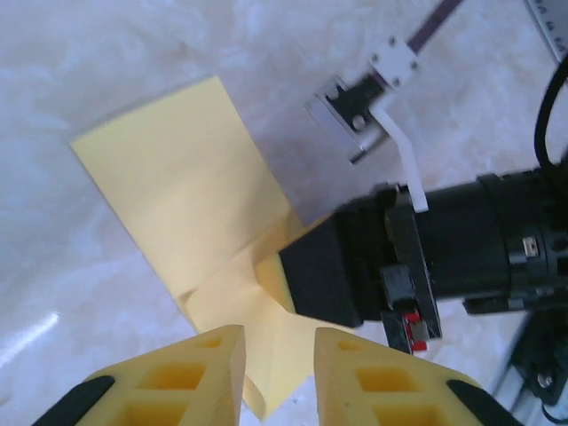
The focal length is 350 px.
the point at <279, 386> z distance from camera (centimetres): 22.0
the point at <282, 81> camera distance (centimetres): 24.2
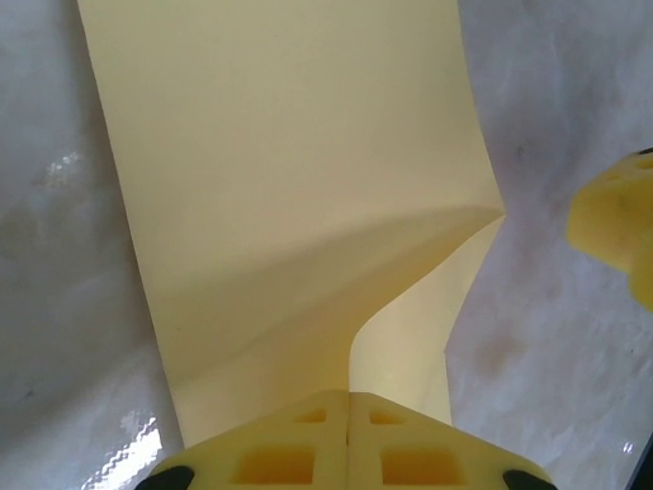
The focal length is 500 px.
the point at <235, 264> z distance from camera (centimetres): 12.2
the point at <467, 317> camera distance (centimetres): 17.7
